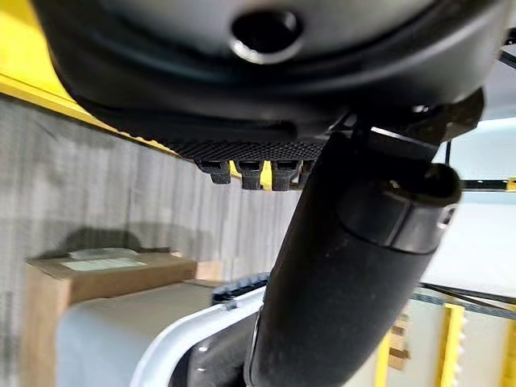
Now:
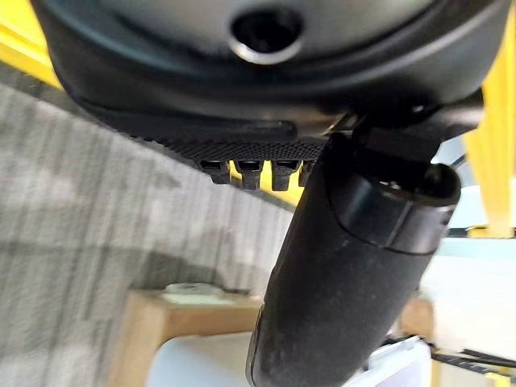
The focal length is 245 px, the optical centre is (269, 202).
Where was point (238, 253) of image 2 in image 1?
[152, 214]
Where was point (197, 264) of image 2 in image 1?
[103, 228]
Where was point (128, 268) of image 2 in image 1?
[19, 240]
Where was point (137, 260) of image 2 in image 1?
[30, 230]
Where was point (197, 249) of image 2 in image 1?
[102, 214]
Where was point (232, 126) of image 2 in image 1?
on the gripper
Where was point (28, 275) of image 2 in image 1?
out of view
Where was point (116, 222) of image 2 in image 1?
out of view
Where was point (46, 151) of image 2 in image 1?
out of view
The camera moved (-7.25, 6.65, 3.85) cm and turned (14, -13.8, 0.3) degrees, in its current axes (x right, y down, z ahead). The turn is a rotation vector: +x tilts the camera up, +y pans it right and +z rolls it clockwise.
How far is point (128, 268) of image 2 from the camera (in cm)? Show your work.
Same point in image 1: (19, 240)
Lens distortion: small
Without the rotation = (19, 240) rotated by (-14, 13.8, -0.3) degrees = (107, 293)
Parallax in y = 293 - 268 = 25 px
Pixels from centre = 293 - 202 = 91 px
Depth = (focal length * move down - pixels from centre * move ahead) / parallax = (245 * 6.65 - 91 * 3.85) / 25 = (1629.25 - 350.35) / 25 = 1278.9 / 25 = 51.2 cm
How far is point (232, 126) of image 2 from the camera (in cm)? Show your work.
Same point in image 1: it moves with the camera, so can't triangulate
Estimated depth ~ 6.1 cm
